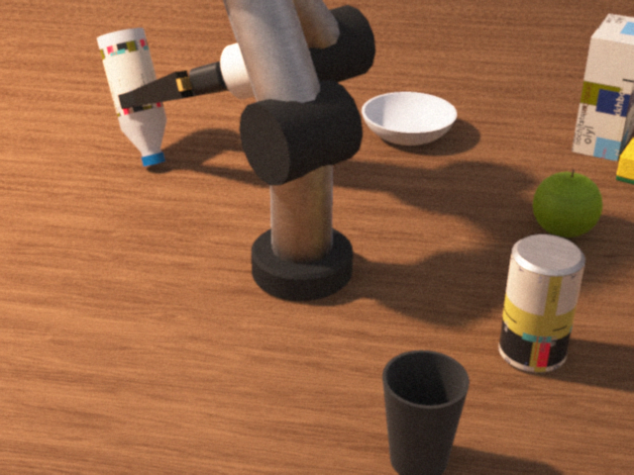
Which object lies further away from the lens, the bottle seen at (x=128, y=77) or the point at (x=588, y=293)?
=> bottle seen at (x=128, y=77)
Which object lies further away from the lens, the bowl seen at (x=408, y=117) or the can seen at (x=540, y=303)?
=> bowl
Which object lies further away from the lens, the point at (x=42, y=73) or the box seen at (x=607, y=91)?
=> point at (x=42, y=73)
Which object lies further away from the lens, the point at (x=437, y=110) or the point at (x=268, y=262)?
=> point at (x=437, y=110)
